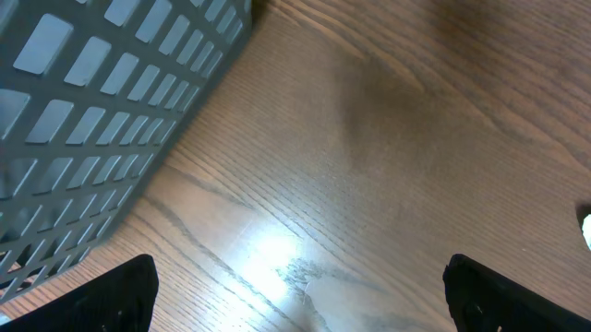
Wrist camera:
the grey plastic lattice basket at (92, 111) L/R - Left.
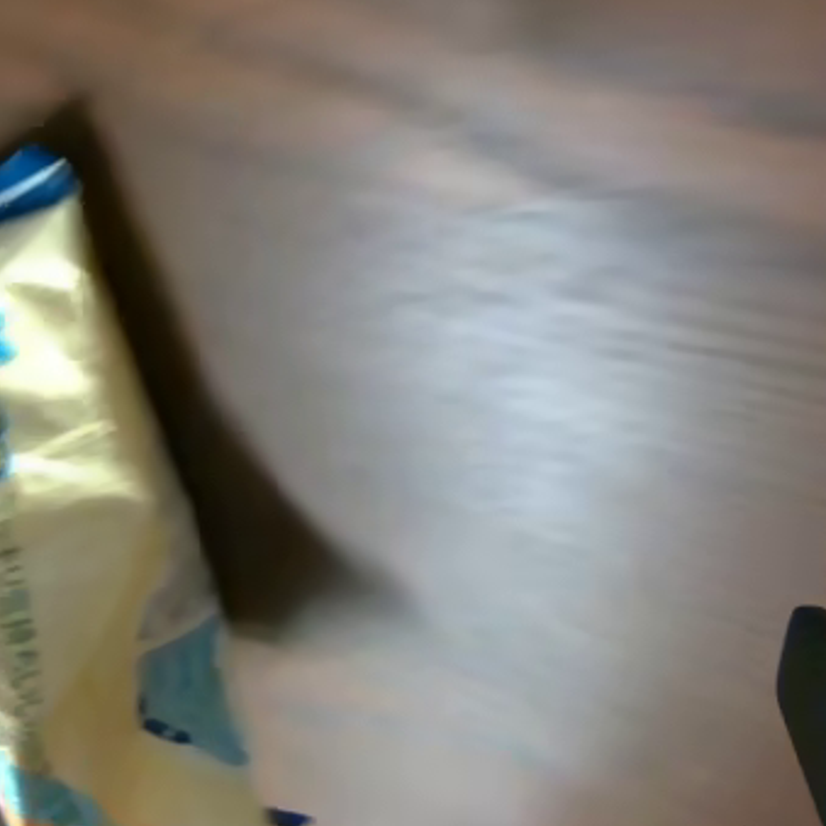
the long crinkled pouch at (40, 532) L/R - Left.
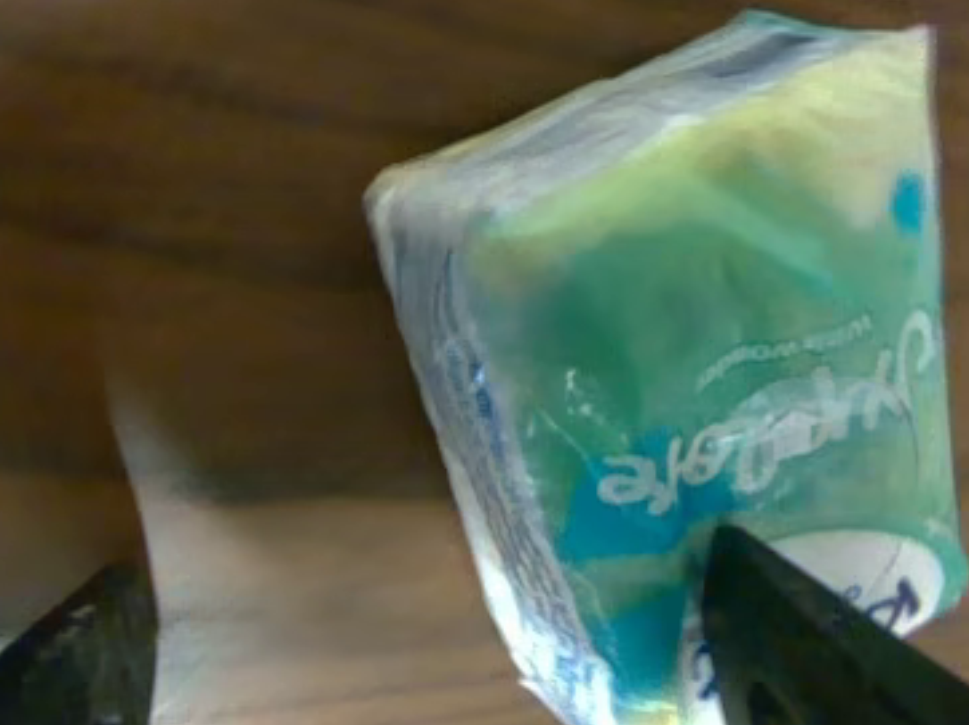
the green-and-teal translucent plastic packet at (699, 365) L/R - Right.
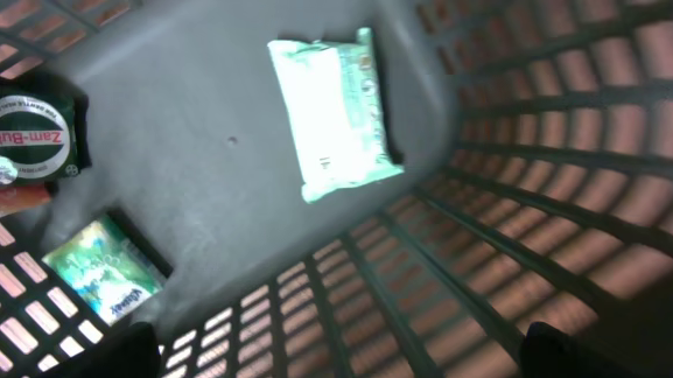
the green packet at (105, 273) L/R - Left.
